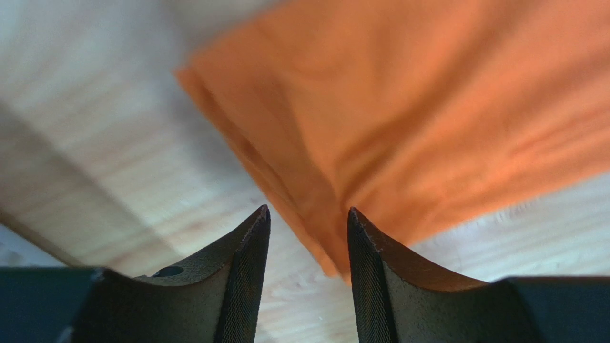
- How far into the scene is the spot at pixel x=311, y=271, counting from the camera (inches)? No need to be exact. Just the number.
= 8
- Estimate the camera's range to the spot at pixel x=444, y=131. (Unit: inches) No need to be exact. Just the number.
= 6
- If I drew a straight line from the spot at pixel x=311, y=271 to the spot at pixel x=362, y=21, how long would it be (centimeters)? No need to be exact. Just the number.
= 16
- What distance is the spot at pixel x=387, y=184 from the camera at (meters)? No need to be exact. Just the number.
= 0.17
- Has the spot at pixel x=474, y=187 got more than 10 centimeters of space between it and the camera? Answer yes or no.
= Yes.
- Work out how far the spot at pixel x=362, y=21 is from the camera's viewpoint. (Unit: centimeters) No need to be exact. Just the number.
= 12
